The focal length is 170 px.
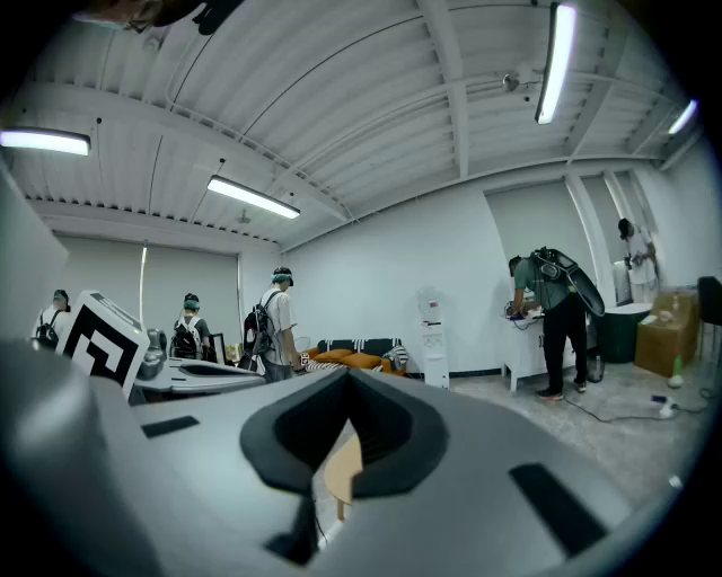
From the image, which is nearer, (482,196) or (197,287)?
(482,196)

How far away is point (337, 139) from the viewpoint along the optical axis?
4.247 ft

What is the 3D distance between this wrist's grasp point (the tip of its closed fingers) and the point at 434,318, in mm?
2059

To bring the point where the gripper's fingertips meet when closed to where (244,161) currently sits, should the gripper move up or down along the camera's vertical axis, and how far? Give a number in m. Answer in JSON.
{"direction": "up", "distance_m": 1.239}

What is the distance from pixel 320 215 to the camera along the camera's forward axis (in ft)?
8.776

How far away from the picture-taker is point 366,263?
264.9cm

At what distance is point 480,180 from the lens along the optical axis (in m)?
1.815

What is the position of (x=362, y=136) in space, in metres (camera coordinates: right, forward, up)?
(0.087, 1.345, 1.478)

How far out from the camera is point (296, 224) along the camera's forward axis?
2836 mm

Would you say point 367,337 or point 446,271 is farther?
point 367,337

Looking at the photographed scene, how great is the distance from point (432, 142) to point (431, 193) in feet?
2.593

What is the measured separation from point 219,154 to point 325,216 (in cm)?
181.2

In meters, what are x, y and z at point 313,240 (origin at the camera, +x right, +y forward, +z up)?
(-0.794, 3.215, 0.926)

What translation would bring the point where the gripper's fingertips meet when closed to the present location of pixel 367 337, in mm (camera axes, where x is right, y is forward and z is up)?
(215, 2494, -722)

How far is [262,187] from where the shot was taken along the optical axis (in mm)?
1758

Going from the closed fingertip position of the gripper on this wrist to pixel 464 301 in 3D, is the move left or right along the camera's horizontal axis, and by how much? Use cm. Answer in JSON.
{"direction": "right", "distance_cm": 140.0}

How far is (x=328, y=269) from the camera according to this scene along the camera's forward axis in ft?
9.833

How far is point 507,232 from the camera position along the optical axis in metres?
1.736

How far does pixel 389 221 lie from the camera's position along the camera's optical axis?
246.8cm

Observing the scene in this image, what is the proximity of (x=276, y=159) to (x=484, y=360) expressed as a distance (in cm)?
334.3

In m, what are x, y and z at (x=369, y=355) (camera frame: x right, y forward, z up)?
(0.210, 2.202, -0.910)

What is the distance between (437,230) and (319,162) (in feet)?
5.561

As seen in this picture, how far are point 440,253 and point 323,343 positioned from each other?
2.420m

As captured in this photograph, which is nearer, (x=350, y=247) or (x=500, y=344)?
(x=500, y=344)

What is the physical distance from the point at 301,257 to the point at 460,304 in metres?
2.903
